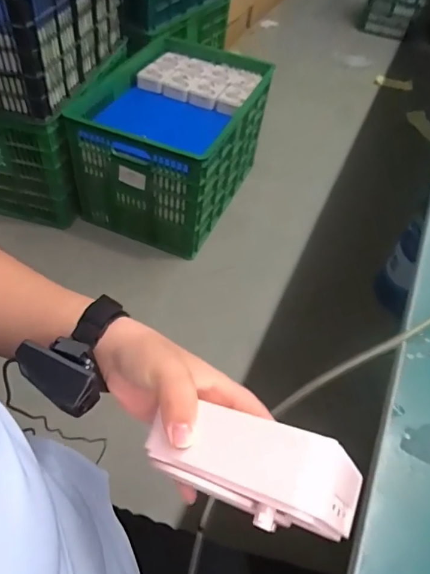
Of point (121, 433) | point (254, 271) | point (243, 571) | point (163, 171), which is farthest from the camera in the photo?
point (254, 271)

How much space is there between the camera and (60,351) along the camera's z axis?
13.07 inches

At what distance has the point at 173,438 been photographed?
10.78 inches

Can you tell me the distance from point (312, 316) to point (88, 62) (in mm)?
1177

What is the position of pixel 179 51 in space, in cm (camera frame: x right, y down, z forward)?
(-12.9, -82.0, 154.9)

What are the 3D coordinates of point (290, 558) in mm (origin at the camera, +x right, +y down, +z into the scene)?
(89, 326, 534)

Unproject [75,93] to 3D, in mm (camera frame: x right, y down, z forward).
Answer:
(-426, -586, 1317)

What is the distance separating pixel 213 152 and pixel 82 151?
0.400 metres

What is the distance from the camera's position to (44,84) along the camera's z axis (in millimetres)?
1139

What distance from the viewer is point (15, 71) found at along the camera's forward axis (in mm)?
1110

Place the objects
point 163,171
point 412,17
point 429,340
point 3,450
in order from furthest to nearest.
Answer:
point 412,17, point 163,171, point 429,340, point 3,450

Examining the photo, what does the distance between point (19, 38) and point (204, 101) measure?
0.590 metres

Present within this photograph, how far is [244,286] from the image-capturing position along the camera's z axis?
157.4 cm

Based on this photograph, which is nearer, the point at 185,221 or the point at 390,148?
the point at 185,221

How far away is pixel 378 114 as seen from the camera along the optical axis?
1989mm

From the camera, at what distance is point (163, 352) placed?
1.052 ft

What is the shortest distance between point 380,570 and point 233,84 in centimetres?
144.5

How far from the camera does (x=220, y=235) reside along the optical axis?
1.606 metres

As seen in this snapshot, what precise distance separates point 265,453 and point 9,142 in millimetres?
1294

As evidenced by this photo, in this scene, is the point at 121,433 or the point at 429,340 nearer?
the point at 429,340

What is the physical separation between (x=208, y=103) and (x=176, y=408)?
4.390 feet

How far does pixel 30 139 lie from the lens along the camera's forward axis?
1242 mm

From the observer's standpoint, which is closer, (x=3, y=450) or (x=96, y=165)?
(x=3, y=450)
